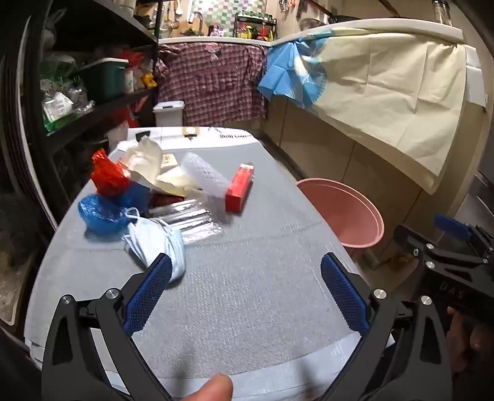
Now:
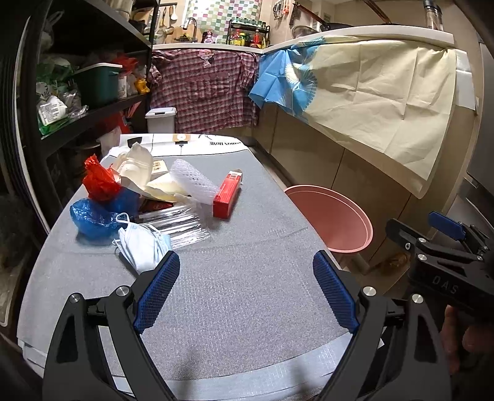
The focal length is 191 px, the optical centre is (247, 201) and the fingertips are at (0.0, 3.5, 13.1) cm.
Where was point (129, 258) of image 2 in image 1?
[139, 255]
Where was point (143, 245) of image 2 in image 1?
[154, 240]
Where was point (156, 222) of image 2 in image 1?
[166, 217]
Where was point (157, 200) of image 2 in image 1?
[167, 195]
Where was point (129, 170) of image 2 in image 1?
[138, 164]
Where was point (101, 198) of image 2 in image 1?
[110, 193]
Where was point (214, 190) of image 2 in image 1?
[225, 183]
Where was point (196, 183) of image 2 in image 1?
[207, 176]
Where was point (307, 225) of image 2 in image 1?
[320, 220]
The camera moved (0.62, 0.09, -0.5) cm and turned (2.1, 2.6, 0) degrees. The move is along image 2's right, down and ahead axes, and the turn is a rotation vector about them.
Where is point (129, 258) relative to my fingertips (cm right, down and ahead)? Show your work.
In image 1: (139, 255)
Lens distortion: too large to triangulate
Depth ≈ 18.8 cm
Right of the camera ≈ -14.1 cm
Down from the camera ≈ 6.9 cm
From the fingertips = (right, down, depth) − fingertips = (-14.1, 6.9, 18.8) − (0.0, 3.5, 13.1) = (-14.1, 3.4, 5.7) cm
Would closing now pinch that exact spot? no
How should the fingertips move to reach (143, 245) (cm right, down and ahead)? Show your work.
In image 1: (154, 240)
Lens distortion: too large to triangulate
Depth ≈ 20.1 cm
Right of the camera ≈ -12.6 cm
Down from the camera ≈ 5.3 cm
From the fingertips = (right, down, depth) − fingertips = (-12.6, 5.3, 20.1) − (0.0, 3.5, 13.1) = (-12.6, 1.8, 7.0) cm
Would closing now pinch that exact spot? no
